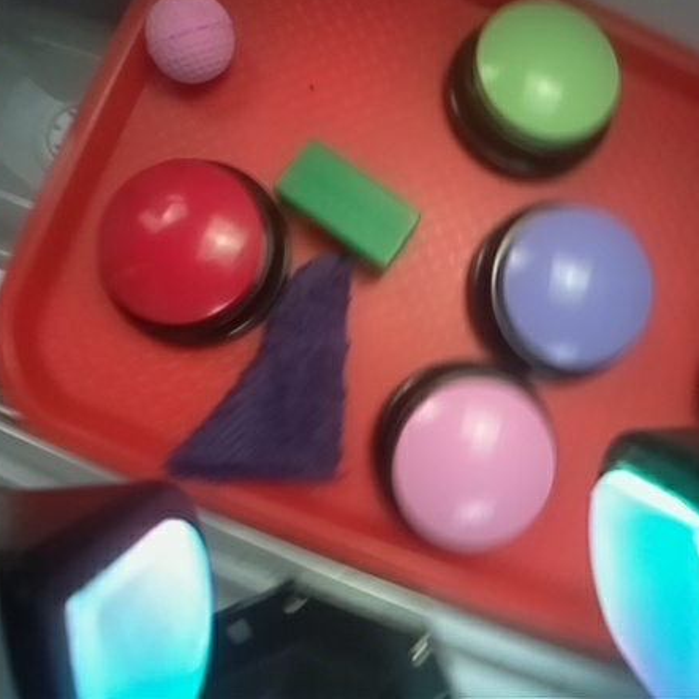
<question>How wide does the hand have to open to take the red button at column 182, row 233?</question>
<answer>approx. 6.9 cm</answer>
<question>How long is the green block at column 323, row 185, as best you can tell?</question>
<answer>approx. 5.9 cm</answer>
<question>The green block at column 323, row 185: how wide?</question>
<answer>approx. 2.9 cm</answer>
